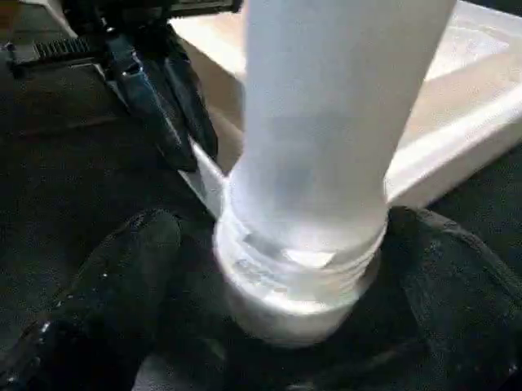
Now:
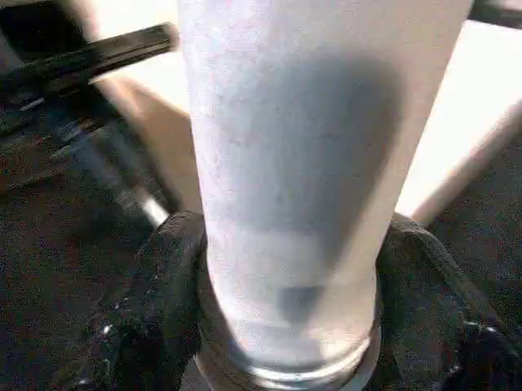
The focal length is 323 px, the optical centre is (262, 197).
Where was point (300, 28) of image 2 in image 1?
out of view
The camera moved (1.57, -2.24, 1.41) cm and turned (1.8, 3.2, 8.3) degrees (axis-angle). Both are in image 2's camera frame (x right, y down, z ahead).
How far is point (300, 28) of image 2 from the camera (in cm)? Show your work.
In image 1: out of view, so can't triangulate
Depth by eye ≈ 4.5 cm
